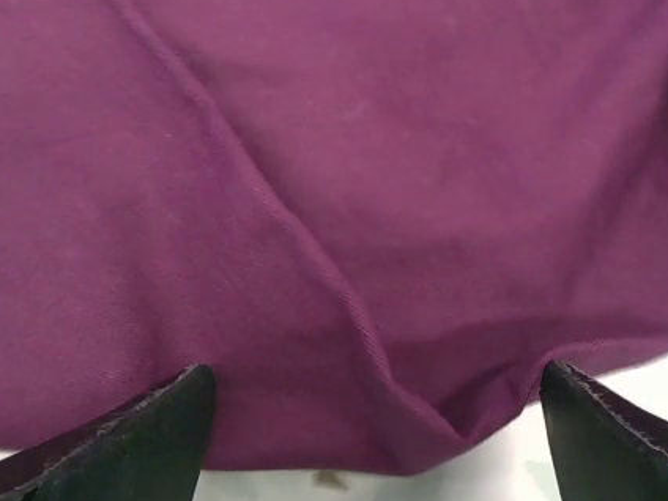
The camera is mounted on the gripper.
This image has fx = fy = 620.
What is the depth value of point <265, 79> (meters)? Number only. 0.165
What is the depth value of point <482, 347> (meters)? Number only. 0.168
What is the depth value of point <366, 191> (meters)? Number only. 0.165
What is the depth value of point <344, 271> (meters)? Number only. 0.162
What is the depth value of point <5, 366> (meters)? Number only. 0.144
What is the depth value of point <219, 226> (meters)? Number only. 0.156
